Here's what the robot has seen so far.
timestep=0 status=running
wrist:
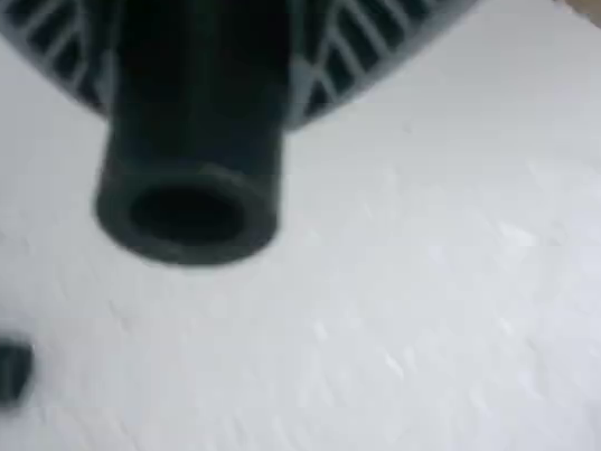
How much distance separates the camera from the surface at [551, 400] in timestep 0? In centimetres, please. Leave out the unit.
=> 29.1
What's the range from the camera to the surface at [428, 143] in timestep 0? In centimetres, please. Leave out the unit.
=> 27.4
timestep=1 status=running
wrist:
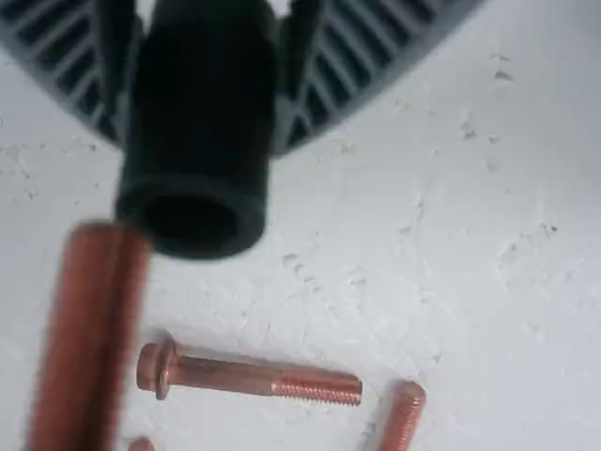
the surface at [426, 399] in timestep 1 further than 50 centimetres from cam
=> No
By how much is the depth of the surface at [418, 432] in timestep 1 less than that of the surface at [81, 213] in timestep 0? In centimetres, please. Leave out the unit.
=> 9.5
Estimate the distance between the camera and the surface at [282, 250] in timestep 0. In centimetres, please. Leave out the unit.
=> 28.5
